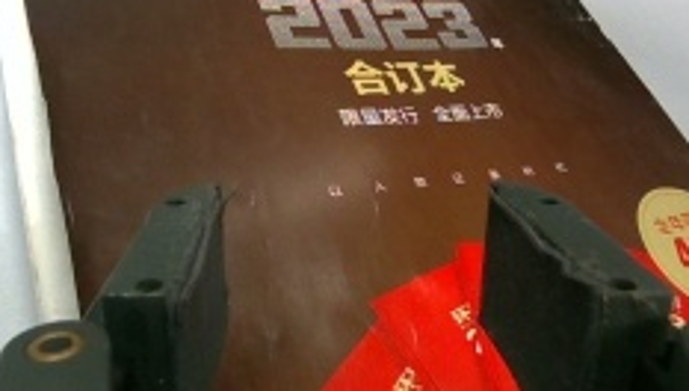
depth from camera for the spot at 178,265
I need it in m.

approx. 0.076 m

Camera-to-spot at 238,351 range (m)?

approx. 0.129 m

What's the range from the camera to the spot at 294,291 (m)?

approx. 0.142 m

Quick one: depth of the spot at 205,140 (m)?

approx. 0.156 m

